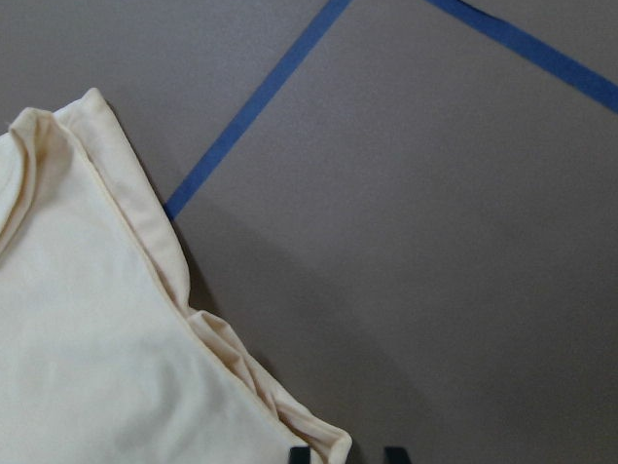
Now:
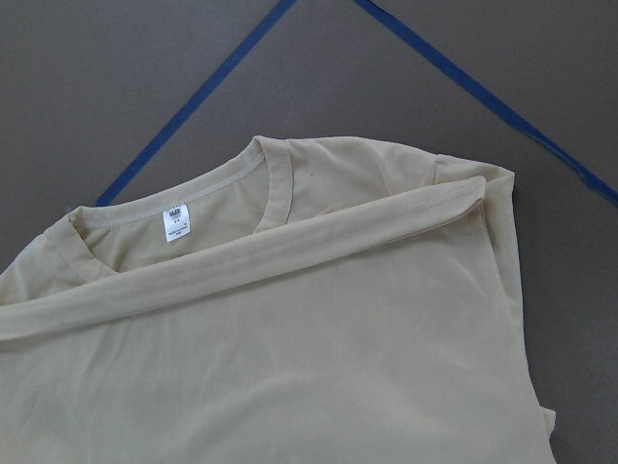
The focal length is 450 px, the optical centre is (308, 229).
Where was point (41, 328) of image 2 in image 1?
out of view
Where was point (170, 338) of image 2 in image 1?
out of view
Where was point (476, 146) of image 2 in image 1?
out of view
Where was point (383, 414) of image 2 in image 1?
out of view
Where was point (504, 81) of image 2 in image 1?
out of view
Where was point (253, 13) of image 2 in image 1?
[274, 40]
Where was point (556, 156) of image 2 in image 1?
out of view
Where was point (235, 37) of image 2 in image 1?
[248, 79]
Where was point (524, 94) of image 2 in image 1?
out of view
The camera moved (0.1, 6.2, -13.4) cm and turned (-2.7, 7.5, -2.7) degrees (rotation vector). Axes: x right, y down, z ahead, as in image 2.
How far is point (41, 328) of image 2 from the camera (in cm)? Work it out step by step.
Same point in image 1: out of view, so can't triangulate
Depth by eye ≈ 34.2 cm
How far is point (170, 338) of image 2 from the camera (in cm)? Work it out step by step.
Same point in image 1: out of view, so can't triangulate
Depth by eye ≈ 33.2 cm
